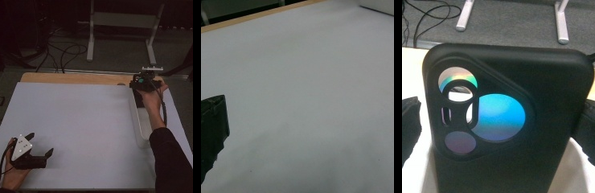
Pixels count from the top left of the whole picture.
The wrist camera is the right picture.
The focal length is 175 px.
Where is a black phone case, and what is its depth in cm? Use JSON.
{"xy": [508, 120], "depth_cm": 7.9}
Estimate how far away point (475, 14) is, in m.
1.435
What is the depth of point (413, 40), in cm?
125.4
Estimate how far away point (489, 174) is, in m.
0.096
